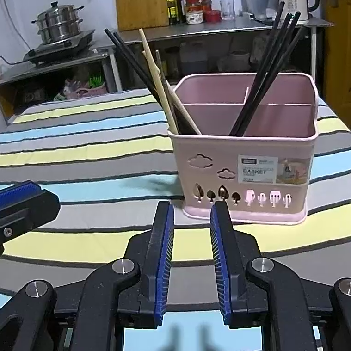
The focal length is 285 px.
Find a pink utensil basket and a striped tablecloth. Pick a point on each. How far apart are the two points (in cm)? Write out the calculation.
Pink utensil basket: pixel (245, 171), depth ~ 27.6 cm
Striped tablecloth: pixel (81, 148), depth ~ 49.6 cm
Offset across the image ~ 25.4 cm
Depth offset = 49.6 - 27.6 = 22.0 cm
Total distance = sqrt(offset across the image**2 + depth offset**2) = sqrt(25.4**2 + 22.0**2) = 33.6 cm
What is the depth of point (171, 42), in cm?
159.5
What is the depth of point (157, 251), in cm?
8.7
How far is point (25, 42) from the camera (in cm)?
160.6
